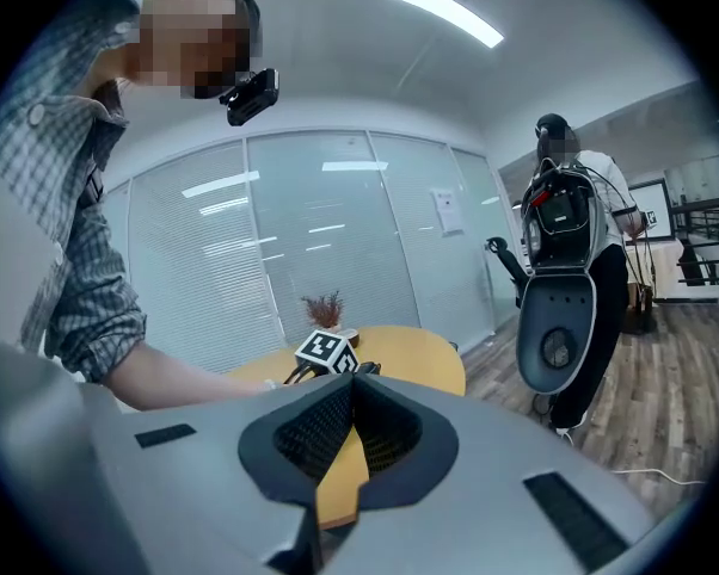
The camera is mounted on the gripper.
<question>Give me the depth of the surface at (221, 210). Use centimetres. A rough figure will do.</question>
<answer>100 cm</answer>
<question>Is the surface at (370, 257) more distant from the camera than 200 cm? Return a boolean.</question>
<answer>false</answer>
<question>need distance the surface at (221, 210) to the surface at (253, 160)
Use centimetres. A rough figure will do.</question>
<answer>45 cm</answer>
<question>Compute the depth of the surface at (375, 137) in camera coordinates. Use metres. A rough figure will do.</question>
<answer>1.38 m</answer>
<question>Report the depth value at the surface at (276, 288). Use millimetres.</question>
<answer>1113 mm</answer>
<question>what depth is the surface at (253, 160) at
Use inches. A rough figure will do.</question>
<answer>42 in</answer>
